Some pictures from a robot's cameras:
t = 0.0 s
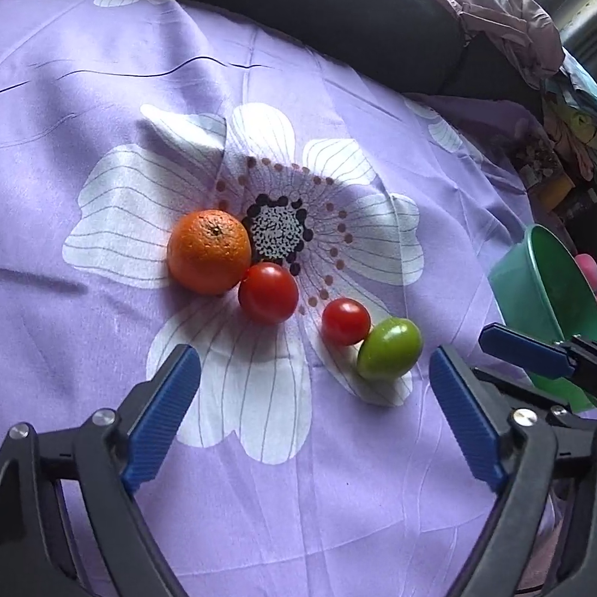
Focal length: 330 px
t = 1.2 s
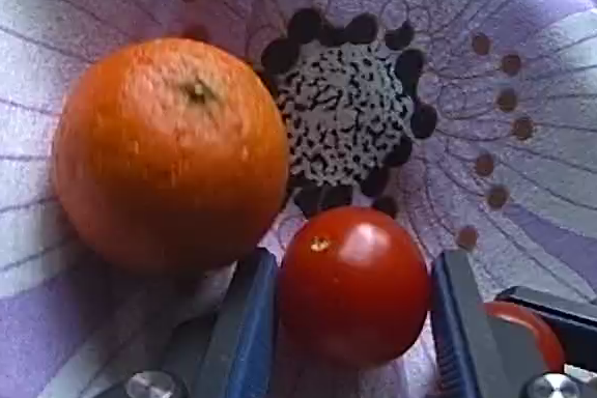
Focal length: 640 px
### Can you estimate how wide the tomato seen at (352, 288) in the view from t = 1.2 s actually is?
About 1.1in, judging by the image.

